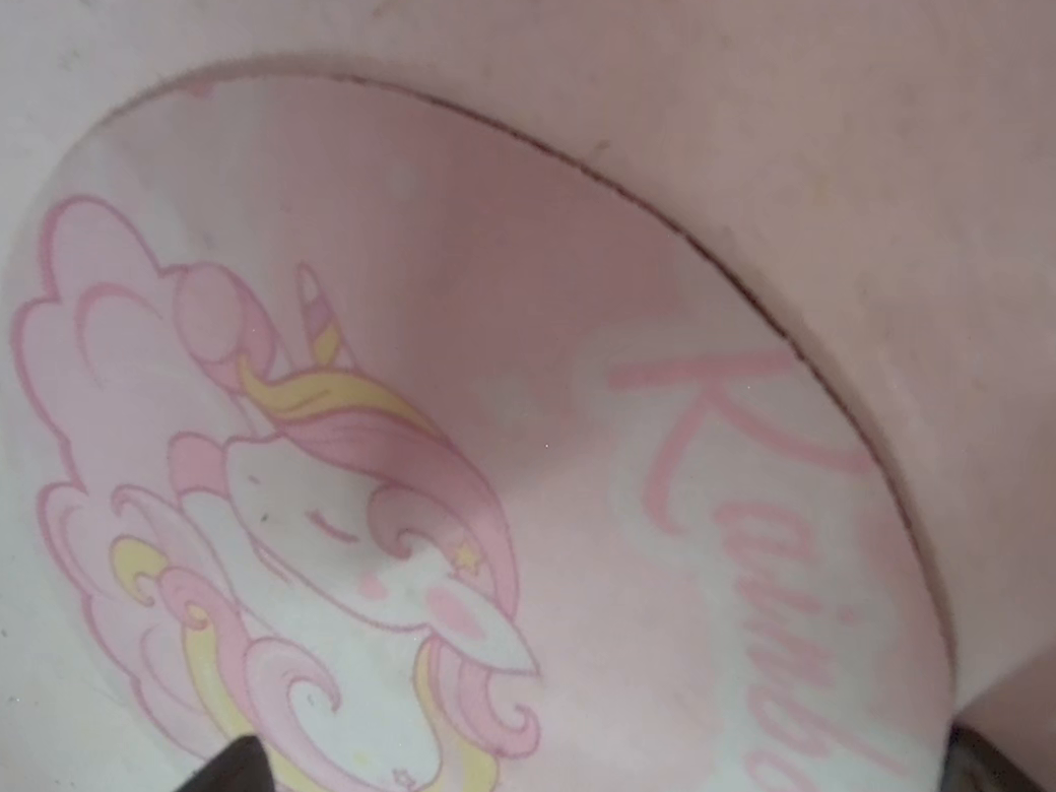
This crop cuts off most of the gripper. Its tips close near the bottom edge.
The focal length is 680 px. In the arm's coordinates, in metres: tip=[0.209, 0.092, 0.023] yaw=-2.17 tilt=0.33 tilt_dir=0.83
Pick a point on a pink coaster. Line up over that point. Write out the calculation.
Pink coaster: pixel (469, 518)
Spot straight below the gripper: (649, 698)
Gap right in the image ≈ -0.030 m
Gap up in the image ≈ 0.026 m
Image right, in the arm's axes = (cos(yaw), sin(yaw)) = (cos(-2.17), sin(-2.17)) = (-0.564, -0.826)
Image up, in the arm's axes = (-sin(yaw), cos(yaw)) = (0.826, -0.564)
Move = gap right · image right + gap up · image up = -0.030 · (-0.564, -0.826) + 0.026 · (0.826, -0.564) = (0.038, 0.010) m
Goal = tip + move = (0.209, 0.092) + (0.038, 0.010) = (0.247, 0.102) m
Distance to move = √(0.038² + 0.010²) = 0.039 m
Lined up before moving (within 0.02 m)? 0.039 ≥ 0.02, so no
